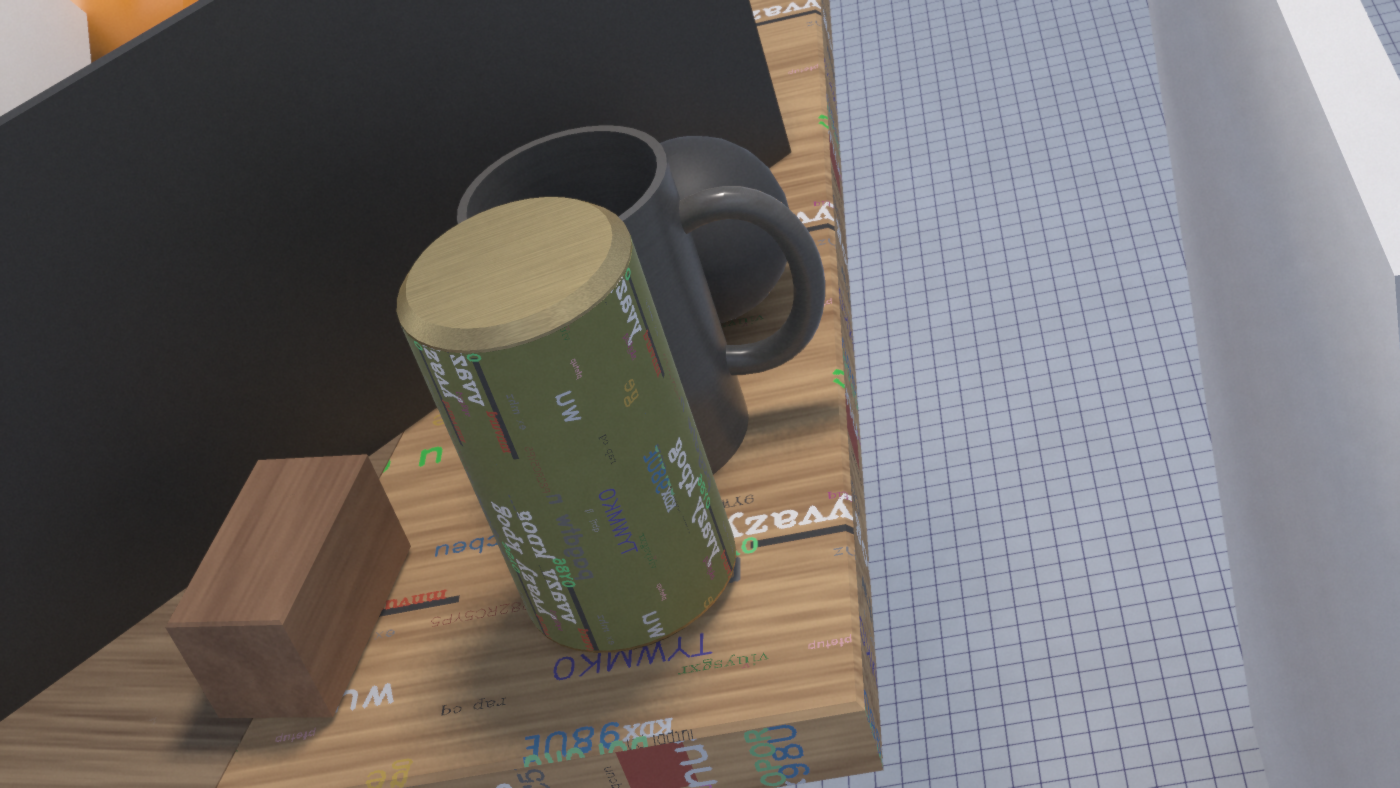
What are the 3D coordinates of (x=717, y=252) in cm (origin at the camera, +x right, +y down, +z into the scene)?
(0.6, -4.6, 67.4)

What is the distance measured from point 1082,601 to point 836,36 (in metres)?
0.90

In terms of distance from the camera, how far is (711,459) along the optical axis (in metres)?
0.65

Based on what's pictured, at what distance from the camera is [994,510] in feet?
5.08

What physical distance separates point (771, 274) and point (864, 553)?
0.11 meters

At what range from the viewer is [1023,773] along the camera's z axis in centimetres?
134.8

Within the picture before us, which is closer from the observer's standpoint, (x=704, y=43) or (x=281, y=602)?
(x=281, y=602)

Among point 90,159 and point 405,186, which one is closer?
point 90,159

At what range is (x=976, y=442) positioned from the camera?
1.61m

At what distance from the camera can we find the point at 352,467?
634 mm

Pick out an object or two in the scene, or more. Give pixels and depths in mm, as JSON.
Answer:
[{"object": "block", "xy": [291, 588], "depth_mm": 596}]

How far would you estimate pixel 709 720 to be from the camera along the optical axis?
0.57 metres

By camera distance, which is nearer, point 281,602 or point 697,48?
point 281,602

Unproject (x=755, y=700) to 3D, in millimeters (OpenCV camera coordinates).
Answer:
(15, 85, 573)

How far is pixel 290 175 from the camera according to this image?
0.65 meters

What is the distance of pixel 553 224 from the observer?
559 mm

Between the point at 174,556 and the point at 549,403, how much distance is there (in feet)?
0.63

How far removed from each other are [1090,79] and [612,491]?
59.26 inches
